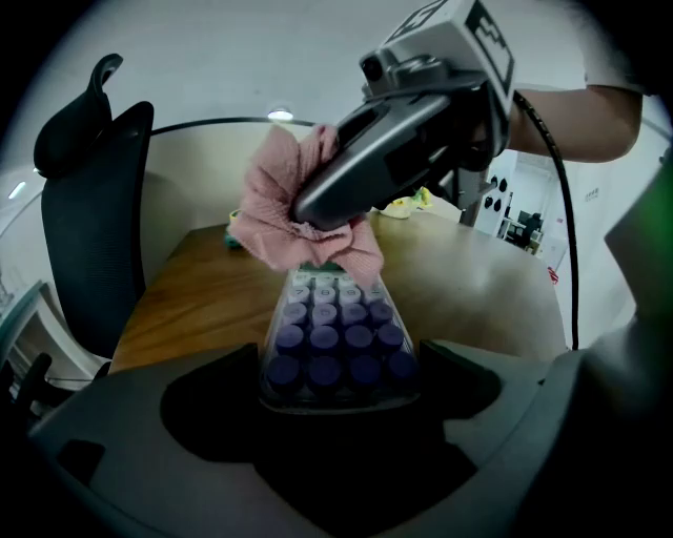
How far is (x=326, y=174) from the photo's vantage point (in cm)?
8.7

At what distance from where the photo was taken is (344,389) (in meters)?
0.068

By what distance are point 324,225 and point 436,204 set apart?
933mm

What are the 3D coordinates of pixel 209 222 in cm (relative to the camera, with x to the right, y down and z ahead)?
(-33.8, -11.4, 33.1)

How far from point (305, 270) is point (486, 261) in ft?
1.253

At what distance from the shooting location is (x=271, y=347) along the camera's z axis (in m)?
0.086

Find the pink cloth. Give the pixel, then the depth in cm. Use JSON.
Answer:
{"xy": [271, 191], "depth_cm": 8.8}

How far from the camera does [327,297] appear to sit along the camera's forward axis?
11.5 centimetres

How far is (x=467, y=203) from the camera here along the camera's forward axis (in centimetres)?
12.5

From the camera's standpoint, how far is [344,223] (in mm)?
103

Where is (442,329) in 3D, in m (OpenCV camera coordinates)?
(0.094, 0.059, 0.129)

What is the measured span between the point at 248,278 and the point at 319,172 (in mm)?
145

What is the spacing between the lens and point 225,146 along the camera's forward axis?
0.274 m

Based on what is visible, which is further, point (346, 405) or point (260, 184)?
point (260, 184)

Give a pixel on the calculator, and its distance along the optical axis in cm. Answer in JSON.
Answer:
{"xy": [334, 337], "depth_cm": 8.5}

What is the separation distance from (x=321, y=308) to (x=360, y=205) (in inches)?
2.86

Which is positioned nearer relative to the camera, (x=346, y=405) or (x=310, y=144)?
(x=346, y=405)

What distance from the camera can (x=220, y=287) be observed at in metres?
0.153

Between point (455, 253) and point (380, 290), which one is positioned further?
point (455, 253)
